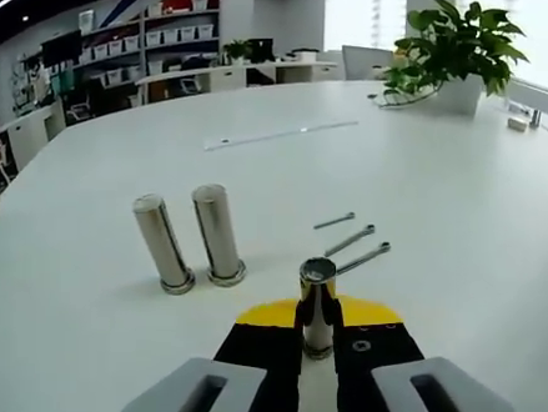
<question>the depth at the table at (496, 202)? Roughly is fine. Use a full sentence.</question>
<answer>The z-distance from the camera to the table at (496, 202) is 220mm.</answer>
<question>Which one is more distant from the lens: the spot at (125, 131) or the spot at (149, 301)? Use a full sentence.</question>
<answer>From the camera's viewpoint, the farther of the spot at (125, 131) and the spot at (149, 301) is the spot at (125, 131).</answer>
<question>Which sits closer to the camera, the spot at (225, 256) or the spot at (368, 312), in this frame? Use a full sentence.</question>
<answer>Out of the spot at (225, 256) and the spot at (368, 312), closest to the camera is the spot at (368, 312).</answer>
